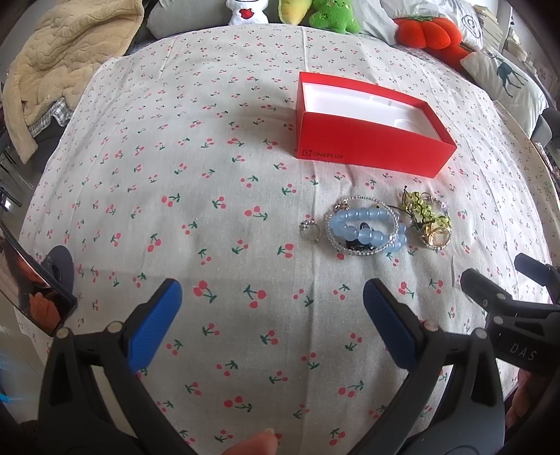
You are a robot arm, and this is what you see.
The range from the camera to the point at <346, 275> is 15 cm.
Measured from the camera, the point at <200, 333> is 13 cm away.
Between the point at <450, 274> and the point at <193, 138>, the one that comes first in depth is the point at <450, 274>.
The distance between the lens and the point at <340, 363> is 12 cm.
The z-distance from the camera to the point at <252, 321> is 13 cm.
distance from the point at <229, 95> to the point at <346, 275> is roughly 27 cm
